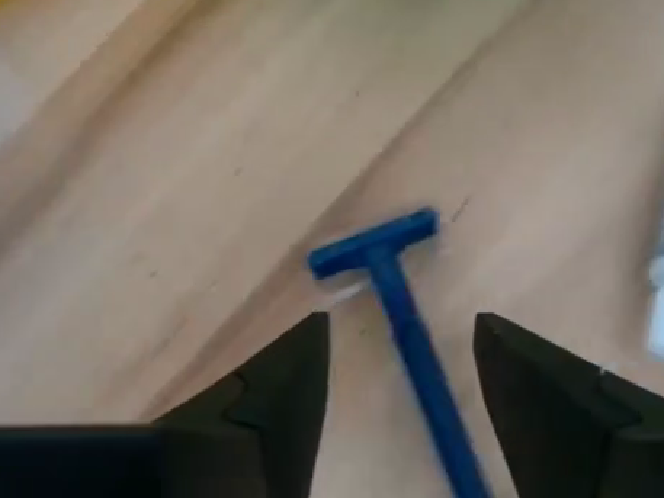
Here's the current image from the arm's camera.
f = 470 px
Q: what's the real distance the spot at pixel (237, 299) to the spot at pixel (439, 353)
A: 6.4 centimeters
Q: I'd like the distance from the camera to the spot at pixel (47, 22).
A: 15.6 centimeters
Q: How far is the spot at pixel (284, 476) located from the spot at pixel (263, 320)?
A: 7.7 centimeters
